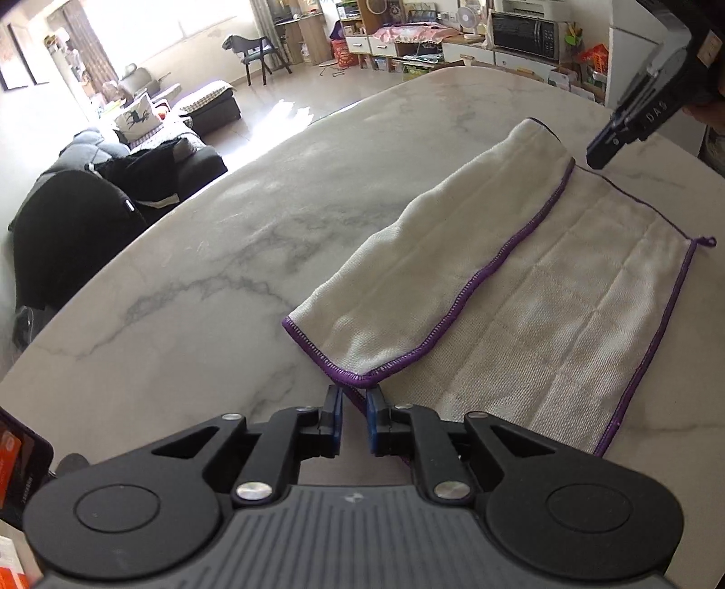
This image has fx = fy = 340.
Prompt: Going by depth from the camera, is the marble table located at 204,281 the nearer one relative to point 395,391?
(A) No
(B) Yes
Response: A

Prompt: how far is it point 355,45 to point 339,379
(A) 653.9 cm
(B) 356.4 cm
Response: B

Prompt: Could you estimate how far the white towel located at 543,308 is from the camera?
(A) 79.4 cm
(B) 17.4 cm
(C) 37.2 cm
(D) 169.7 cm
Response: B

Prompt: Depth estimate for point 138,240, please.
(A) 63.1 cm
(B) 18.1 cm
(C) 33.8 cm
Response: C

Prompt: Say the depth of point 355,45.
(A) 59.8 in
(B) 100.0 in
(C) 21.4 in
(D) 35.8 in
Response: B

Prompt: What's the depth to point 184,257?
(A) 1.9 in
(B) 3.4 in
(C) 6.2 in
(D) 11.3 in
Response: D

